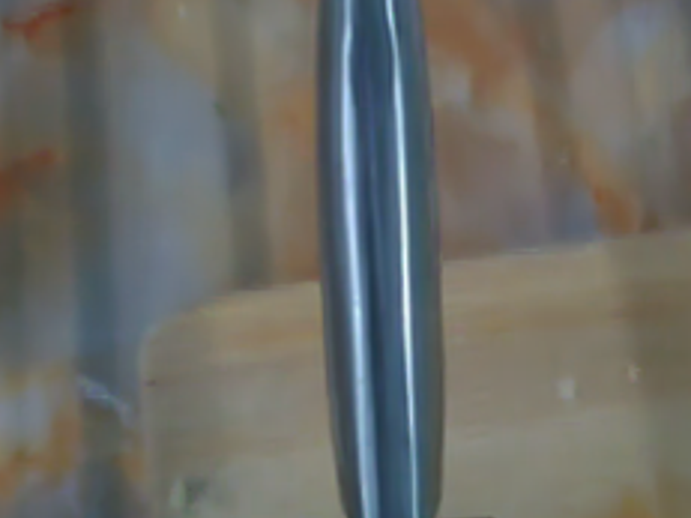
What's the distance from my viewpoint to the spot at pixel column 58, row 432? Give it in mm. Answer: Roughly 337 millimetres.
What's the distance from my viewpoint to the spot at pixel column 76, row 393? Give it in mm. Answer: Roughly 339 millimetres.
What's the distance from my viewpoint to the spot at pixel column 52, row 64? Give it in mm. Answer: Roughly 358 millimetres.
